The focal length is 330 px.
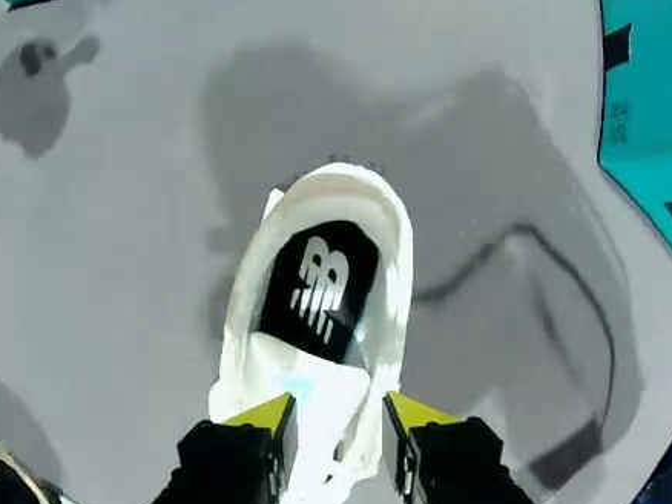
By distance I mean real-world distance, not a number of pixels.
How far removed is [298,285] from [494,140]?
0.614 ft

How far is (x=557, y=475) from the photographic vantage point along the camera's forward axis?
0.268m

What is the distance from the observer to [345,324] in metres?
0.186

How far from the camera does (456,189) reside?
227mm

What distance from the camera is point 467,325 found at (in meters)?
0.237

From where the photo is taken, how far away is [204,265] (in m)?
0.218

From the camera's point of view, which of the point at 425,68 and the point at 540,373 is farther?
the point at 540,373

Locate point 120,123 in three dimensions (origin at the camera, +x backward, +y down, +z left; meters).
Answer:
(-0.203, -0.106, 0.170)

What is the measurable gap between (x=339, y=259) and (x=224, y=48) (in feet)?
0.609

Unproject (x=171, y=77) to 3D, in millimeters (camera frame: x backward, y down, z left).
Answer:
(-203, -139, 127)

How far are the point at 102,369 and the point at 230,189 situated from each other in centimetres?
19.5

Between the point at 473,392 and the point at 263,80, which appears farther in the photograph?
the point at 473,392

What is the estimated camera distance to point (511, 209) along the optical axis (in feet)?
0.758

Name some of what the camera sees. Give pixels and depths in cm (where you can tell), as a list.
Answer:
- insole (322, 294): 18.4 cm
- shoe tongue (329, 461)

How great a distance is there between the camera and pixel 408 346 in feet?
0.769

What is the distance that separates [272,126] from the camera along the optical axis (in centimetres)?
21.3

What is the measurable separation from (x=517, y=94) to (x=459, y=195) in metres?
0.114
